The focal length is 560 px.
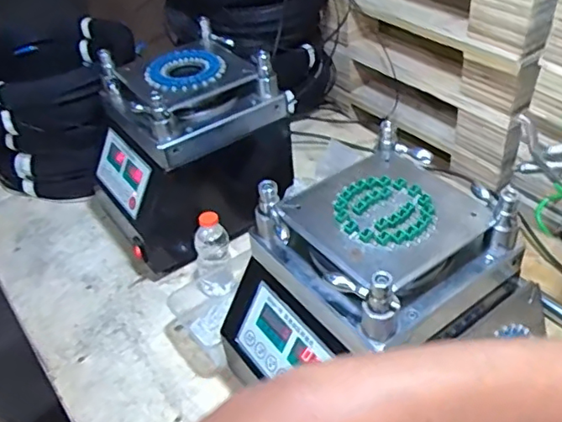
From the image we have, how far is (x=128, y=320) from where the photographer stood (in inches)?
34.46

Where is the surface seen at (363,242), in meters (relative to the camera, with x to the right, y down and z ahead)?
(0.082, 0.031, 0.551)

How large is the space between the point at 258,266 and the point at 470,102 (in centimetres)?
68.2

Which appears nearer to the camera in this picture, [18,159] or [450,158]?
[18,159]

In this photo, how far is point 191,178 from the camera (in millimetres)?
1003

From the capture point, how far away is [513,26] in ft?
3.112

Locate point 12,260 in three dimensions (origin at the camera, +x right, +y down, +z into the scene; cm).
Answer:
(-45.5, 8.4, 98.2)

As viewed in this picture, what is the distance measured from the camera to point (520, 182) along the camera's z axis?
106.7 centimetres

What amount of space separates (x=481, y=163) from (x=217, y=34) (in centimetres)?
59.5

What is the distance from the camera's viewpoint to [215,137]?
2.774 feet

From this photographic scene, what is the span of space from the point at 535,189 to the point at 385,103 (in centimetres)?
52.2

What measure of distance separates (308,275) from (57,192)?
2.314 feet

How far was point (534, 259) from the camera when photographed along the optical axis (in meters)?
0.868

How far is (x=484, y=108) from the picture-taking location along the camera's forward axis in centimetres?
110.9

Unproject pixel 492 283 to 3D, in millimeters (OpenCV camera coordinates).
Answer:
(226, 78, 583)

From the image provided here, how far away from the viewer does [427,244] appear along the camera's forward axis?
543 mm

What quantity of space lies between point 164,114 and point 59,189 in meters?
0.425

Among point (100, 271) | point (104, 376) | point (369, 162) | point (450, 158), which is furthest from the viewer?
point (450, 158)

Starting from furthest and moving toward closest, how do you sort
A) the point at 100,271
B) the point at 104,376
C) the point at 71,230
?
1. the point at 71,230
2. the point at 100,271
3. the point at 104,376

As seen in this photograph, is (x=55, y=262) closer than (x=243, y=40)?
Yes

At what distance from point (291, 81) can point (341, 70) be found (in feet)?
0.705

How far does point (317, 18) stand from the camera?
123.8cm
